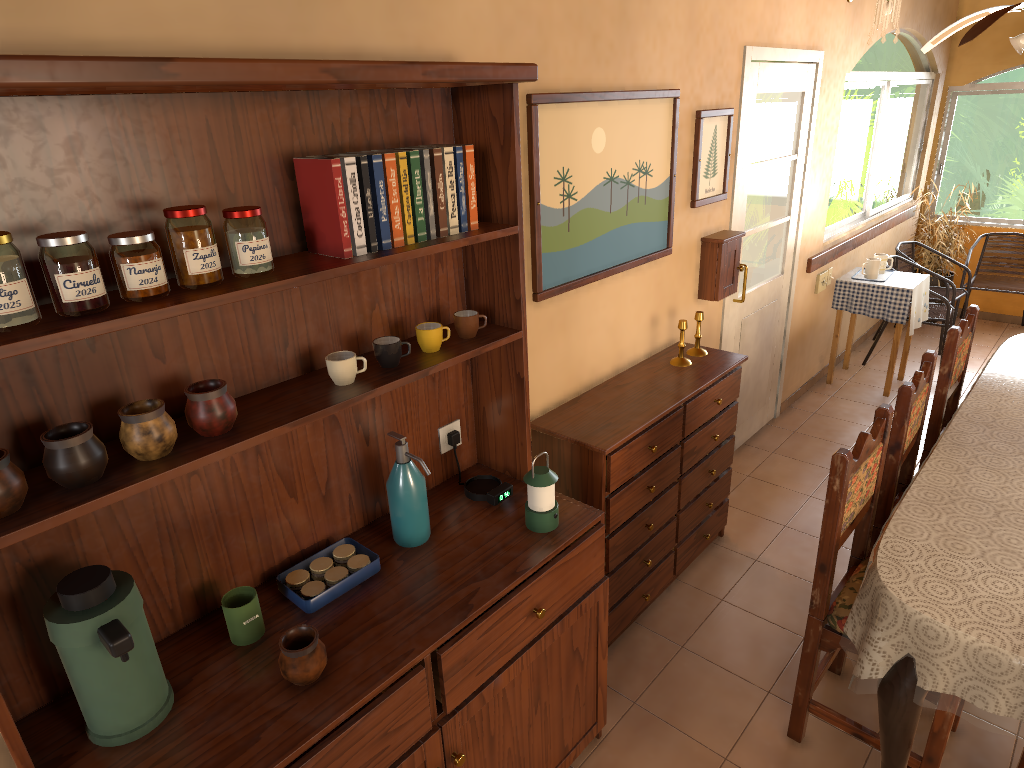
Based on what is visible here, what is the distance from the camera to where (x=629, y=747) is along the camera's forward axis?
2127 mm

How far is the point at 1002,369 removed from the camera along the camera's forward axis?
2803 millimetres

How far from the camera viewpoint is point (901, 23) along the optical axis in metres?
4.322

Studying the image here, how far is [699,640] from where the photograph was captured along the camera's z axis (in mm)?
2532

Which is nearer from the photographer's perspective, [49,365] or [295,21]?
[49,365]

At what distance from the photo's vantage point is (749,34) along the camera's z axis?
2843 mm

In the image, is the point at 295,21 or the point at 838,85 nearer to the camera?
the point at 295,21

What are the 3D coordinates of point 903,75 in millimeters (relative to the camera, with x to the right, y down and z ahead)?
(2764, -2178, 4716)

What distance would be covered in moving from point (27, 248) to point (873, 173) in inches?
204.75

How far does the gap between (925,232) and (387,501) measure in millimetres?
5502

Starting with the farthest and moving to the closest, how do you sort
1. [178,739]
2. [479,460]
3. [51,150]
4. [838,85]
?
[838,85]
[479,460]
[178,739]
[51,150]

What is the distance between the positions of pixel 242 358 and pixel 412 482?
50.0 cm

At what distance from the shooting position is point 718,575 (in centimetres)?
287.0

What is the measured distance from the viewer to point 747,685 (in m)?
2.330

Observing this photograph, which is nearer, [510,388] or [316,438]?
[316,438]

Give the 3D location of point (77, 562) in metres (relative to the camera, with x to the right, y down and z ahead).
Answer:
(-0.839, 0.345, 1.290)

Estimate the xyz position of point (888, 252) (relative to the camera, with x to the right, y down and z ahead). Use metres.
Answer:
(3.049, -1.065, 5.409)

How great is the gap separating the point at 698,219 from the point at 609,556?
1509 mm

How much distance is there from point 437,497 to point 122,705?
921mm

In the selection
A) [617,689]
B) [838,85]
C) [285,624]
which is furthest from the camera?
[838,85]

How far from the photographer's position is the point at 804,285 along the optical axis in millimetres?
4087

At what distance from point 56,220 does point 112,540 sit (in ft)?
2.037

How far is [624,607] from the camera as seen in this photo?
245.4cm
